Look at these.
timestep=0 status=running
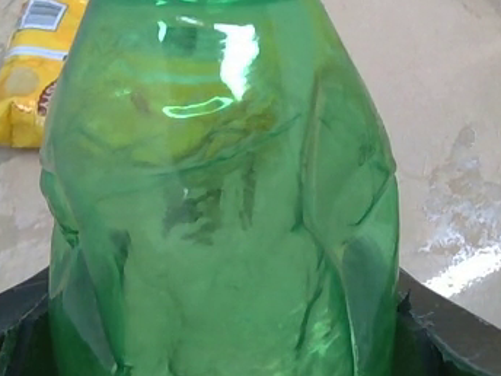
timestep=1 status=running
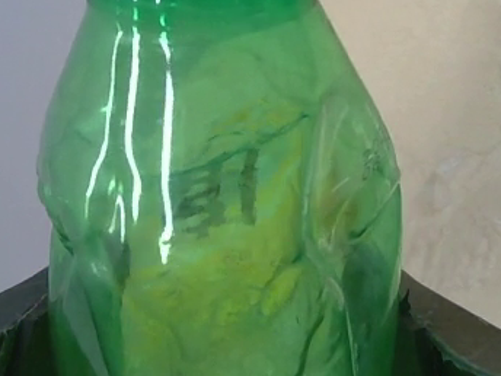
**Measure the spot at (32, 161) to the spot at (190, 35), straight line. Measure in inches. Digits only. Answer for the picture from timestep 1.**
22.4

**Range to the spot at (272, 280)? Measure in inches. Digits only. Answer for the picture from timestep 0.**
2.9

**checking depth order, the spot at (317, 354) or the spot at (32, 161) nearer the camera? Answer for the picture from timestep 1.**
spot at (317, 354)

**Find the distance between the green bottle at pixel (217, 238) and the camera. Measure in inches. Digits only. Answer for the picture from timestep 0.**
2.9

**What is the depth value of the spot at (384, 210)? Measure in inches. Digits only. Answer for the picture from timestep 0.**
3.4

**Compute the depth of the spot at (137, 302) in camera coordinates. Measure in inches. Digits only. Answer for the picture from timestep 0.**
2.9

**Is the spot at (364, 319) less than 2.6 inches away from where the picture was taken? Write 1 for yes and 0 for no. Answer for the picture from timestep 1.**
0

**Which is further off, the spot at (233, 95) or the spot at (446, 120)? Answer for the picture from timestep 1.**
spot at (446, 120)

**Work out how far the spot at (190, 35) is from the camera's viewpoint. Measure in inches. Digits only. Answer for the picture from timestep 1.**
2.7

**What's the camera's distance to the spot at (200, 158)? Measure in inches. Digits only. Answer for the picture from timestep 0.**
2.9

